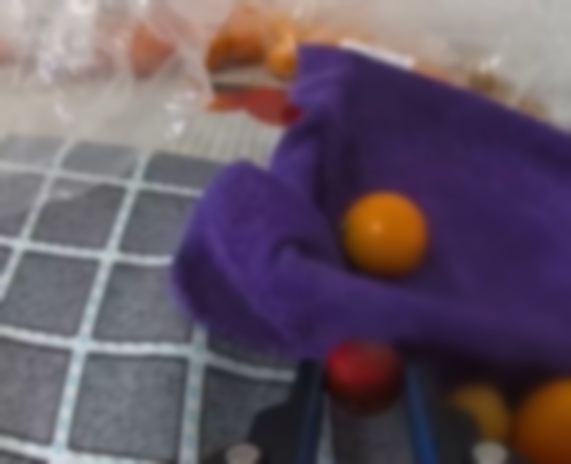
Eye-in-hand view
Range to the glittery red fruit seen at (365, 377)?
4.2 in.
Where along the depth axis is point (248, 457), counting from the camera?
2.9 in.
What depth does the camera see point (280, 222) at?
5.1 in.
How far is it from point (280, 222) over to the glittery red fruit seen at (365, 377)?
2.0 in.
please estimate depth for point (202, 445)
4.4 in.
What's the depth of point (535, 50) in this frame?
12.4 in.
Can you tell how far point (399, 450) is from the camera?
4.8 in.
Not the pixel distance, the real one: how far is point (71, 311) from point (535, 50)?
15.5 in.
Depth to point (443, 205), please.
8.5 in.
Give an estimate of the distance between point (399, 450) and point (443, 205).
5.3 in.
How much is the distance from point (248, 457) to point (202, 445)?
1.8 in.
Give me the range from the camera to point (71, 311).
5.5 in.
